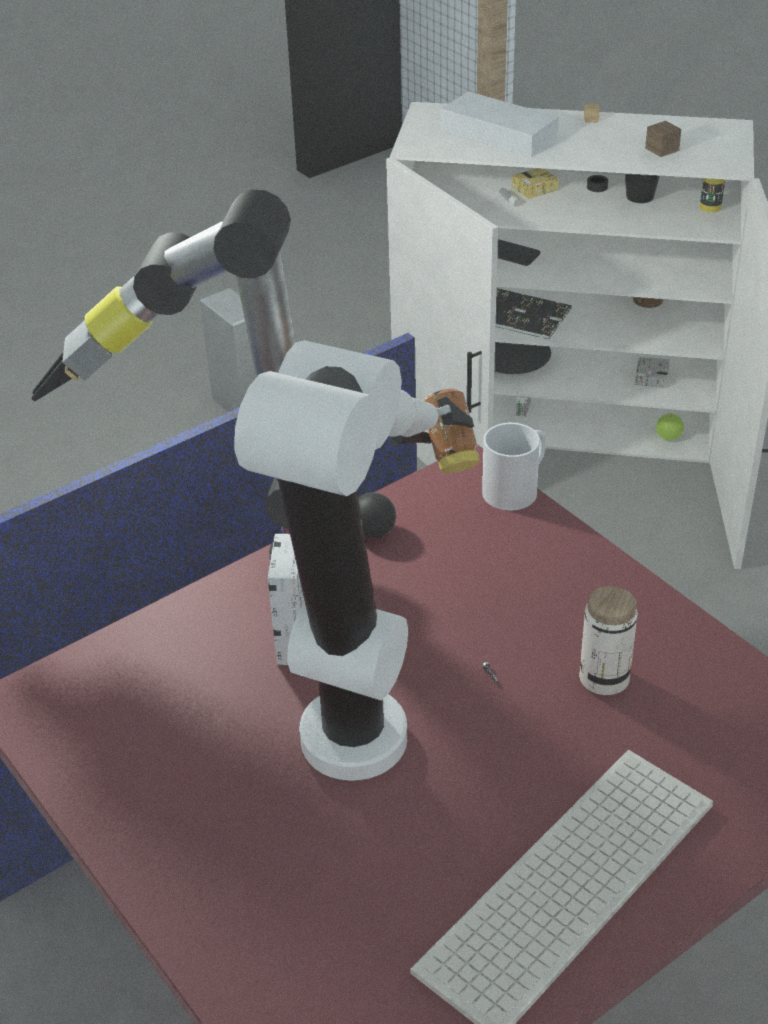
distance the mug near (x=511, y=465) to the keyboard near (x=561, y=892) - 0.7 m.
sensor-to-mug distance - 2.3 m.
